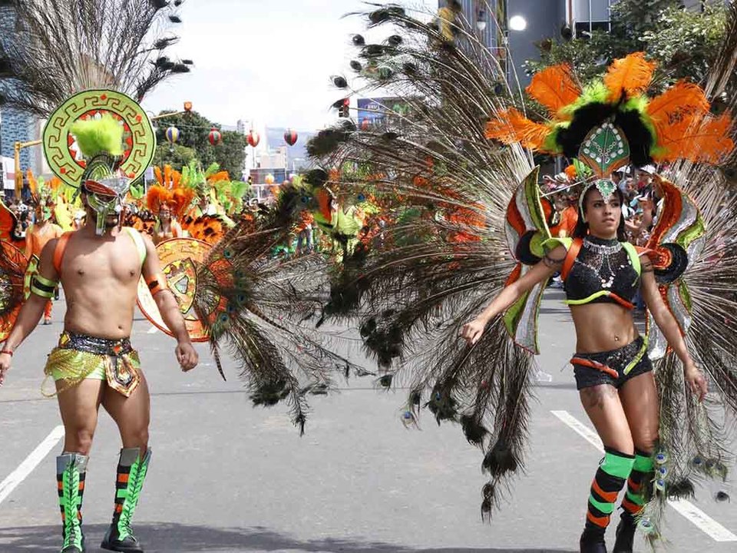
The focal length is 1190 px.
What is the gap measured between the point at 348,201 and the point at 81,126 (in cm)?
146

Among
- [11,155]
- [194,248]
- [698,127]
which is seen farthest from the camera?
[11,155]

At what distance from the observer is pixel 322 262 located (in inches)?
259

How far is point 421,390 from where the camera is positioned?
20.5 ft

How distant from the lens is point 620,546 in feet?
19.1

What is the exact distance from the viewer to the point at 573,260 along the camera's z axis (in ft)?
18.0

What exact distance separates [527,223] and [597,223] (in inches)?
14.1

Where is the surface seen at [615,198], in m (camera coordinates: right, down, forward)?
(1.13, -0.36, 5.44)

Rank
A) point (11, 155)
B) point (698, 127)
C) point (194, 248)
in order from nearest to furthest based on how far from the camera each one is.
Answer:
1. point (698, 127)
2. point (194, 248)
3. point (11, 155)

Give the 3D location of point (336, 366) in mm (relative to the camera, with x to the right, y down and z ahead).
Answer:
(-177, 501, 6620)

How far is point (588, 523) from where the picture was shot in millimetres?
5468

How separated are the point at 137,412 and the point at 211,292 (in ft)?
3.18

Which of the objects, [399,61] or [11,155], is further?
[11,155]

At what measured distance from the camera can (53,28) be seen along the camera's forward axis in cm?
712

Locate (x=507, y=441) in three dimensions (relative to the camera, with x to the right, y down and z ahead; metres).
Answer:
(0.71, 0.83, 6.02)

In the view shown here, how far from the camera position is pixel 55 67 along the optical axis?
701 centimetres

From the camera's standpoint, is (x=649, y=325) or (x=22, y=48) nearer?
(x=649, y=325)

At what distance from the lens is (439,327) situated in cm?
621

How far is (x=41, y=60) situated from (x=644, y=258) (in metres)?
3.72

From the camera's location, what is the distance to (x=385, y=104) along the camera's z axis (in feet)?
21.7

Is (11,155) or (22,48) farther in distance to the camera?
(11,155)

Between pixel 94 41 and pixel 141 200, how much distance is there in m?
12.8

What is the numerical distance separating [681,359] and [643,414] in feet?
1.05
